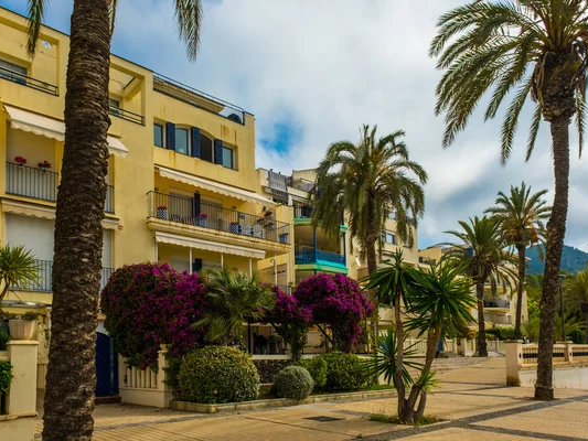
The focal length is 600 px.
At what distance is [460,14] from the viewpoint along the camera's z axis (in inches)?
735

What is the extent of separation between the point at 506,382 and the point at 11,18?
922 inches

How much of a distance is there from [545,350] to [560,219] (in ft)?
13.4

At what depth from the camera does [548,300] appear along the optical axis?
18572mm

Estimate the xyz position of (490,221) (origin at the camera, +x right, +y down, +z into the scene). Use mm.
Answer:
(13821, 39, 42400)

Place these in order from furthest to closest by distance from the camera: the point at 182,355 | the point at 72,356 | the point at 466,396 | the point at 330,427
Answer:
the point at 466,396 → the point at 182,355 → the point at 330,427 → the point at 72,356

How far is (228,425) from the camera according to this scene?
1248 centimetres

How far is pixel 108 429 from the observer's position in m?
12.0

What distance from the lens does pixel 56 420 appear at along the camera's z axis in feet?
22.7

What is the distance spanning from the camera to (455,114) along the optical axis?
66.9ft

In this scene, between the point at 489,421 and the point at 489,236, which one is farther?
the point at 489,236

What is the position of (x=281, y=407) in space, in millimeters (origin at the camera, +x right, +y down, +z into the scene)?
(-319, 4907, 15821)

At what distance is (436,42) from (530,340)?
39604 millimetres

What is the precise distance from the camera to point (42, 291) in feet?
67.5

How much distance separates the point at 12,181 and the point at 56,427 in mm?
16233

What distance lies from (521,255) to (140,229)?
94.1 ft

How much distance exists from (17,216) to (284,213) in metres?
18.6

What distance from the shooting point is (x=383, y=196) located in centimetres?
2790

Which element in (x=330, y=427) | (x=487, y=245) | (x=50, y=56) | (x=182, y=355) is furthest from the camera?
(x=487, y=245)

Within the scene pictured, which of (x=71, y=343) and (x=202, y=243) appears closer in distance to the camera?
(x=71, y=343)

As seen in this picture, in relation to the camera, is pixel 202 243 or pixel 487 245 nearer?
pixel 202 243

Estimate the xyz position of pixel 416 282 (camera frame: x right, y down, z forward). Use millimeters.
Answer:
(2583, 1315, 12712)

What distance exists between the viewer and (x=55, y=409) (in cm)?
695
